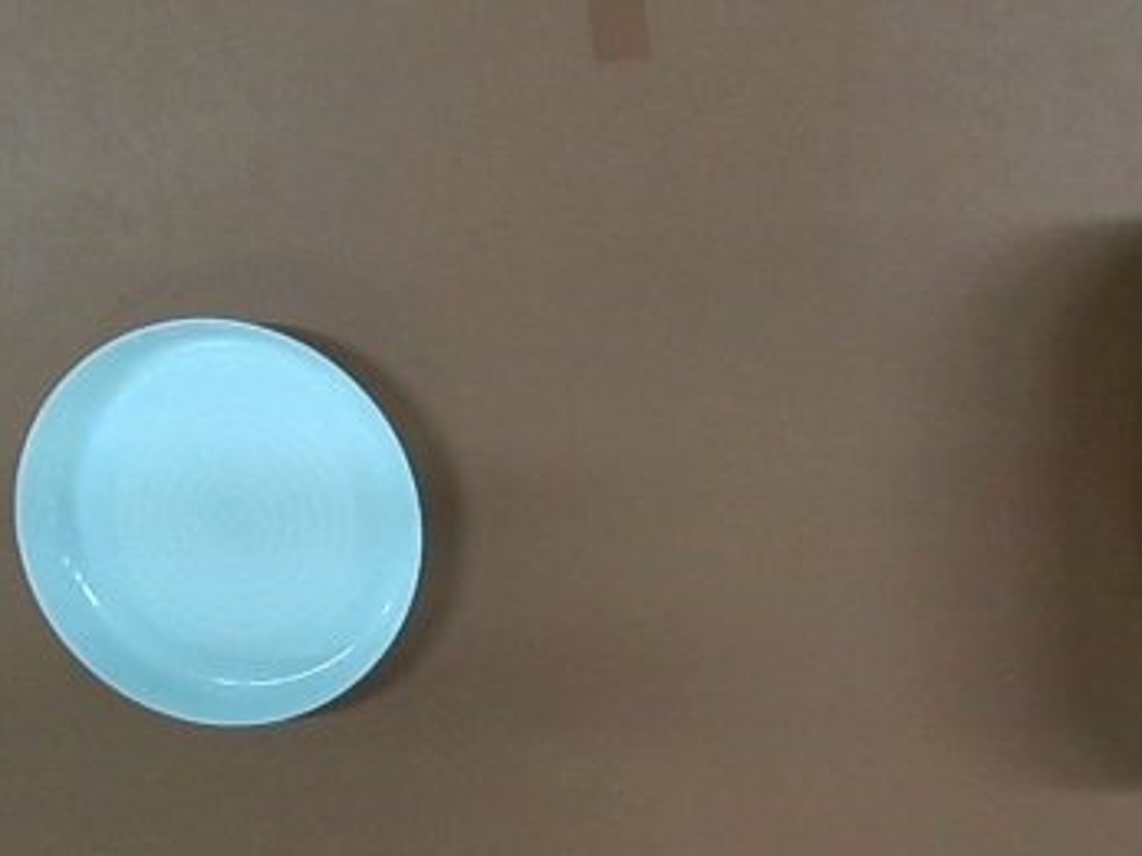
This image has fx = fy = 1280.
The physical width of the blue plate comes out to 18.6 centimeters.
